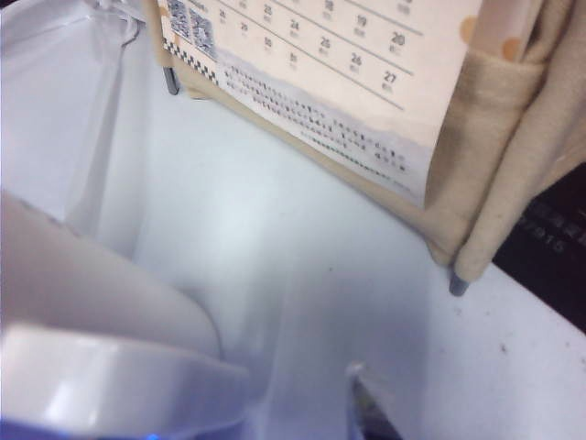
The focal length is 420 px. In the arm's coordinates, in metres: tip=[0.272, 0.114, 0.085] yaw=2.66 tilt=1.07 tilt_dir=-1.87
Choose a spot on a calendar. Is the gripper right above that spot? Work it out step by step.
Calendar: at (354, 77)
Spot straight below the gripper: (329, 404)
Gap right in the picture ≈ 0.026 m
Gap up in the picture ≈ 0.084 m
Picture right, in the arm's axes = (cos(yaw), sin(yaw)) = (cos(2.66), sin(2.66)) = (-0.886, 0.463)
Picture up, in the arm's axes = (-sin(yaw), cos(yaw)) = (-0.463, -0.886)
Move = gap right × picture right + gap up × picture up = 0.026 × (-0.886, 0.463) + 0.084 × (-0.463, -0.886) = (-0.062, -0.062) m
New position = tip + move = (0.272, 0.114) + (-0.062, -0.062) = (0.210, 0.052) m
Distance to move = √((-0.062)² + (-0.062)²) = 0.088 m
Lined up (within 0.02 m)? 0.088 ≥ 0.02, so no
